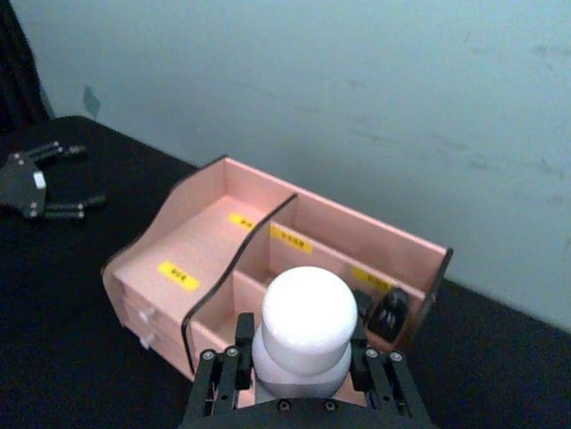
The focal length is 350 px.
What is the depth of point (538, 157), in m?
0.349
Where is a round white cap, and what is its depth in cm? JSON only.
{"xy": [308, 307], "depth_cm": 11.8}
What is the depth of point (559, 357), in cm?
38.9
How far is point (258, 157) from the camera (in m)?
0.572
